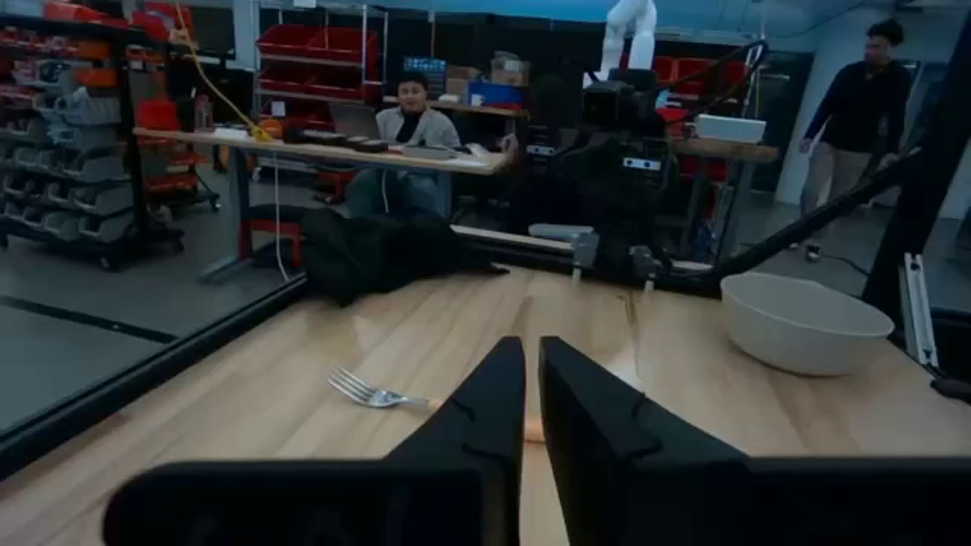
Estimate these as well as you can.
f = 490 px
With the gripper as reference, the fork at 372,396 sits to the left.
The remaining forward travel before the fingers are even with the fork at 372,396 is 26 cm.
